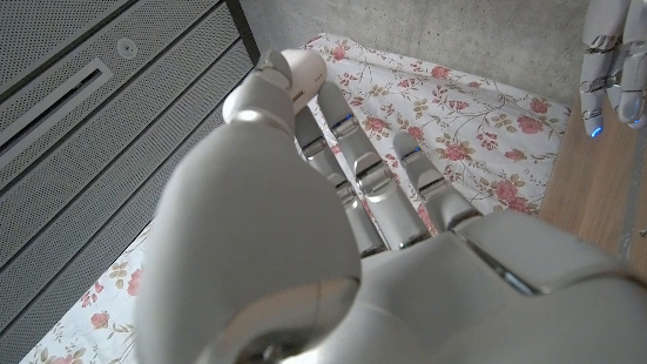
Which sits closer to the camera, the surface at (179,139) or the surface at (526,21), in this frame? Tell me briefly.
The surface at (526,21).

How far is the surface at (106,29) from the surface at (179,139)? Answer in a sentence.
They're about 53.2cm apart.

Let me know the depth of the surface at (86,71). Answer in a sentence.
It's roughly 108.0cm from the lens.

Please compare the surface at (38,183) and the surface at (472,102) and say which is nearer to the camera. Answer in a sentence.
The surface at (472,102) is closer.

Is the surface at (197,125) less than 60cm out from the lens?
No.

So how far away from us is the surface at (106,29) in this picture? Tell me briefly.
About 108.2cm.

